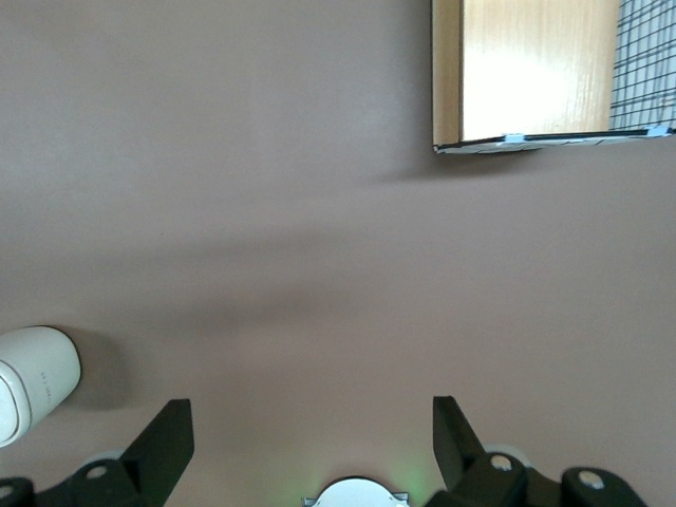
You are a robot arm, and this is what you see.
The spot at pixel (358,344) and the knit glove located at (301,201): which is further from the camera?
not in the image

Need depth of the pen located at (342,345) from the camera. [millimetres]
no pen visible

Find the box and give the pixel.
(528,74)

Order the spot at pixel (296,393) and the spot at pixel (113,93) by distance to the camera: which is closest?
the spot at pixel (113,93)

